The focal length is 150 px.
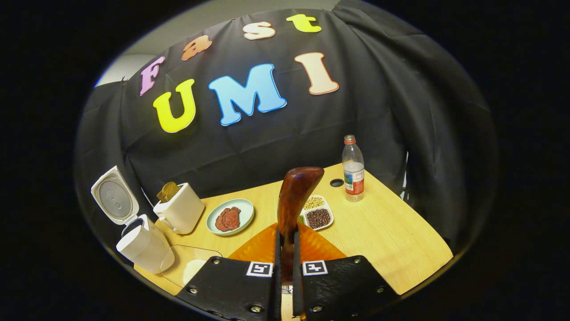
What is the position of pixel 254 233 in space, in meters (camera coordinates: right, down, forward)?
(-0.097, 0.246, 0.382)

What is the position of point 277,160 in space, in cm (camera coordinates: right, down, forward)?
(-4.8, -1.4, 74.2)

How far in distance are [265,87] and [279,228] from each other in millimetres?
703

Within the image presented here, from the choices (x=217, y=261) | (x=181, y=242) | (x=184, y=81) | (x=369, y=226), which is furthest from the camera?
(x=184, y=81)

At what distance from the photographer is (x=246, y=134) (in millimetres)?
692

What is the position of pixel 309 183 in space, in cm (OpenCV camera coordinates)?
(1.6, 1.7, 9.7)

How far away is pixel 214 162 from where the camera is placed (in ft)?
2.44

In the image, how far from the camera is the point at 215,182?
2.591 ft

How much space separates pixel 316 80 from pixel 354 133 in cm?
36.9

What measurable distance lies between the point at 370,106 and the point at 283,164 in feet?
1.89

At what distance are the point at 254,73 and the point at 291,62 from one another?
20.2cm

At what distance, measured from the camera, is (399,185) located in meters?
0.60

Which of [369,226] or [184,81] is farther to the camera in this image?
[184,81]

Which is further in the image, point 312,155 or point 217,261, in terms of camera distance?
point 312,155

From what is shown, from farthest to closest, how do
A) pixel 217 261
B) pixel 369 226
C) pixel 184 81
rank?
pixel 184 81
pixel 369 226
pixel 217 261

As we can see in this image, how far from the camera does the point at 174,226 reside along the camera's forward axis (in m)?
0.38

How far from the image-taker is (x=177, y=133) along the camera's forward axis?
659 mm

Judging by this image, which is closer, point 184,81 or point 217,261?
point 217,261

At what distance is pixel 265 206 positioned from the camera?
505 mm

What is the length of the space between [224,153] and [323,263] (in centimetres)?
76.4

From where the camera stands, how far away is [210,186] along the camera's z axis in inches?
31.43

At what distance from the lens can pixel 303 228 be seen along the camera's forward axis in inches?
4.85

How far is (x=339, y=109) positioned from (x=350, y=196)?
0.49 metres
